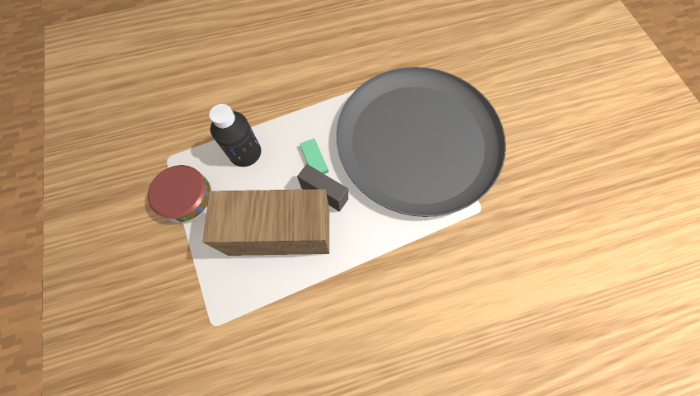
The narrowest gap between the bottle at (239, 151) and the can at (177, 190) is 4.7 cm.
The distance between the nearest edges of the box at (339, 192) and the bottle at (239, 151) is 8.9 cm.
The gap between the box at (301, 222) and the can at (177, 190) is 3.7 cm.
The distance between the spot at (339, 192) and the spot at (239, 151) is 16.3 cm.
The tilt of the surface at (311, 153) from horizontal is 0 degrees.
